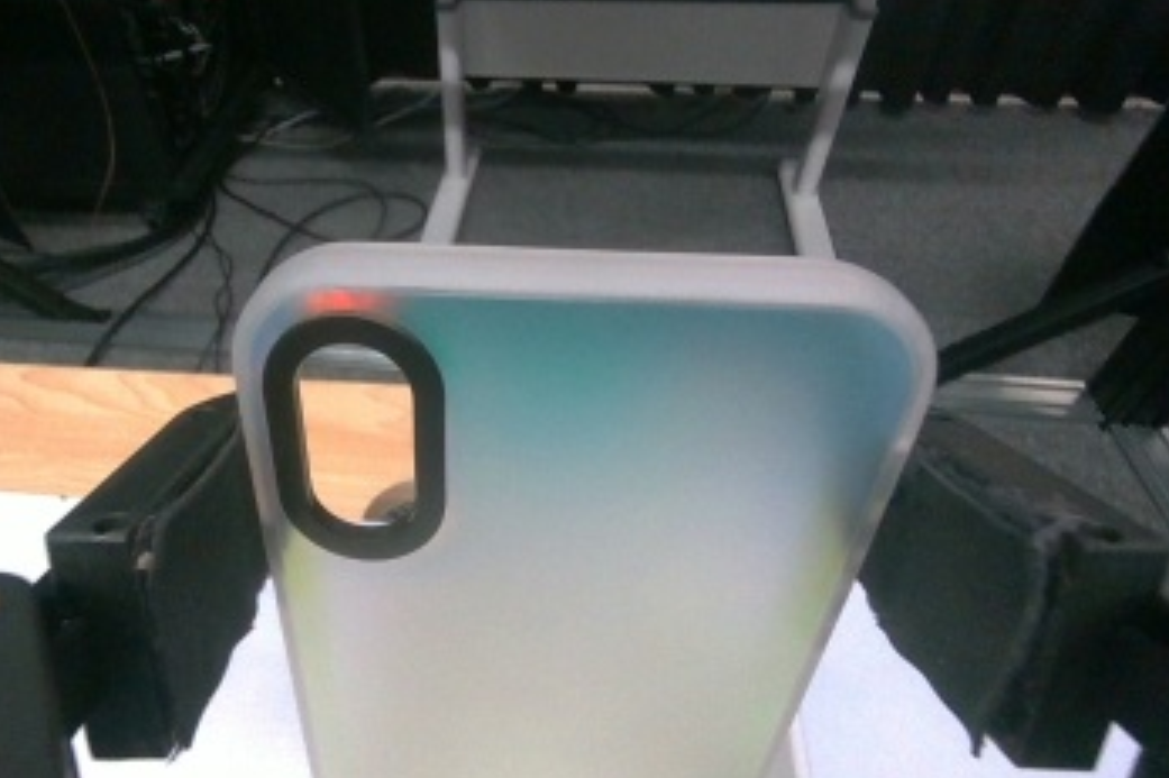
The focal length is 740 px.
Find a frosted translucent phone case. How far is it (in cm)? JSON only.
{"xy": [584, 547], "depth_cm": 8.0}
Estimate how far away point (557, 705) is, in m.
0.09
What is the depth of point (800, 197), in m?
1.52
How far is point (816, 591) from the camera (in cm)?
8.3
